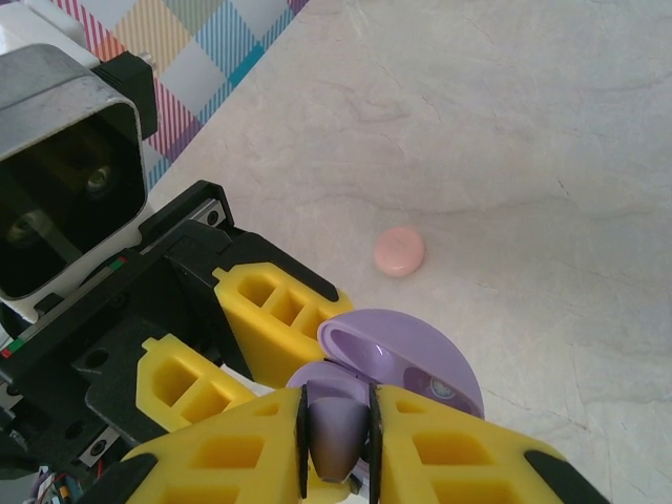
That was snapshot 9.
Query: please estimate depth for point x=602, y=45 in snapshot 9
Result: Approx. 406 millimetres
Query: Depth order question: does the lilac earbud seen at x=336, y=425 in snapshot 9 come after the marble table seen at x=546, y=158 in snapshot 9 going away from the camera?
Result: No
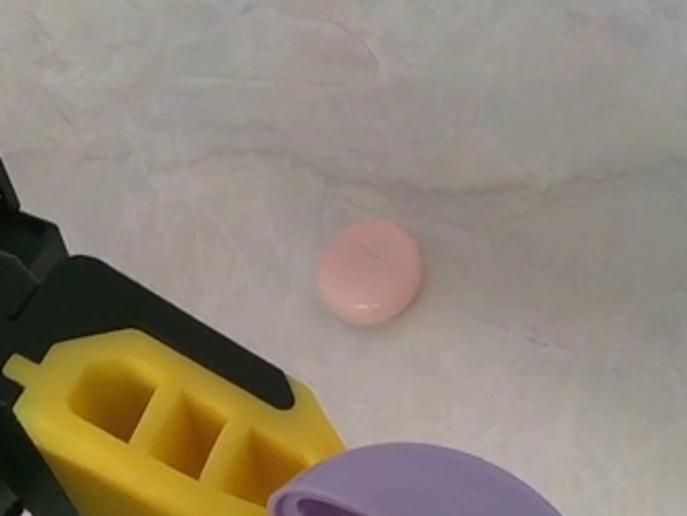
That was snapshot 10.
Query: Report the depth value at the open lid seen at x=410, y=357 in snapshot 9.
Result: Approx. 104 millimetres
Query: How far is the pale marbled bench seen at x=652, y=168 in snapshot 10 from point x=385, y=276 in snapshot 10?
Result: Approx. 126 millimetres
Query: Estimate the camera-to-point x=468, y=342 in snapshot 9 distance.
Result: Approx. 342 millimetres
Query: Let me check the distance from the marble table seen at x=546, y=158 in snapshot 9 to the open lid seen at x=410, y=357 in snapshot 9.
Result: Approx. 350 millimetres
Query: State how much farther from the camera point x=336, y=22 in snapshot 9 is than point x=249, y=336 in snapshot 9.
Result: Approx. 493 millimetres
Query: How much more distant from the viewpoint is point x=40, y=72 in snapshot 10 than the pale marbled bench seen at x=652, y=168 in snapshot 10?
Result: Approx. 159 millimetres
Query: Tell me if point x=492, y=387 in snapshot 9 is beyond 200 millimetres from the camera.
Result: Yes
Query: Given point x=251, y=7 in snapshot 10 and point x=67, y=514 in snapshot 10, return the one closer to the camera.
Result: Point x=67, y=514 in snapshot 10
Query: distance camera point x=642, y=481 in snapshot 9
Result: Approx. 260 millimetres
